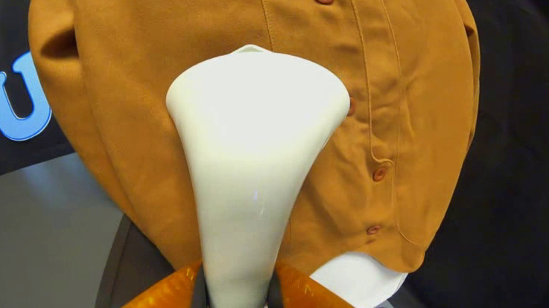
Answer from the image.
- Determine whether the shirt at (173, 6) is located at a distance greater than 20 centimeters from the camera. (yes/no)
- no
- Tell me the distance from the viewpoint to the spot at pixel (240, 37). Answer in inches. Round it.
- 6 inches
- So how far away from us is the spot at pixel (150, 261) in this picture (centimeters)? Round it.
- 17 centimeters
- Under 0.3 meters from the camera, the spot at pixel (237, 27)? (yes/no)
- yes
